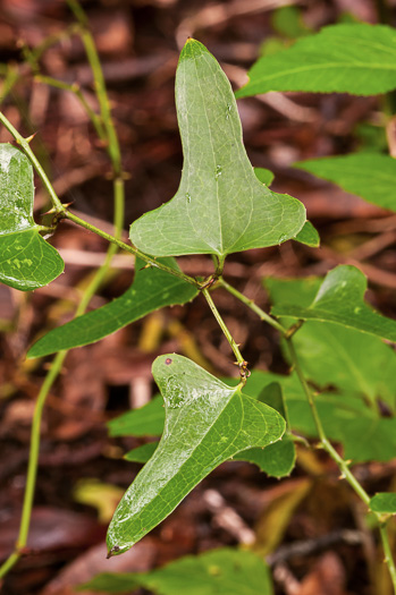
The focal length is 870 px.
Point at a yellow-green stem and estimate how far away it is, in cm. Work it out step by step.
Position in the image: (224, 329)
Edges: (203, 289), (243, 365)
Apparent span = sqrt((243 - 203)^2 + (365 - 289)^2) = 86 px
Actual span: about 2.9 cm
Depth = focal length * actual span / apparent span = 870 * 2.9 / 86 = 29.3 cm
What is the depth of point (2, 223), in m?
0.286
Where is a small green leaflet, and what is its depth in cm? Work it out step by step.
Position in the image: (215, 177)
Edges: (196, 41), (224, 256)
Apparent span = sqrt((224 - 196)^2 + (256 - 41)^2) = 217 px
Actual span: about 7.2 cm
Depth = focal length * actual span / apparent span = 870 * 7.2 / 217 = 28.9 cm
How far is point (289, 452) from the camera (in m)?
0.322
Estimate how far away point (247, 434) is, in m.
0.283
